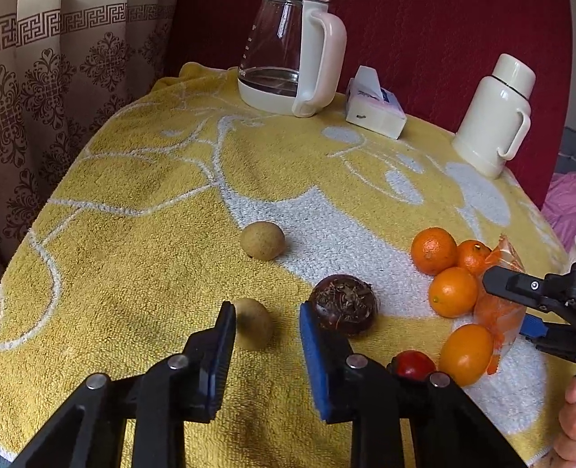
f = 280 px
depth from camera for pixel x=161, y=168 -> Approx. 23.0 cm.
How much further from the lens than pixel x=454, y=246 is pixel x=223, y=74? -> Approx. 19.4 cm.
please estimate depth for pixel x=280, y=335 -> Approx. 14.9 cm.
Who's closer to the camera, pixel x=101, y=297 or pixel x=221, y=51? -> Pixel x=101, y=297.
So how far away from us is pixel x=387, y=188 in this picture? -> Approx. 28.8 cm.
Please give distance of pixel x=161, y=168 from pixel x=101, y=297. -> Approx. 13.9 cm.
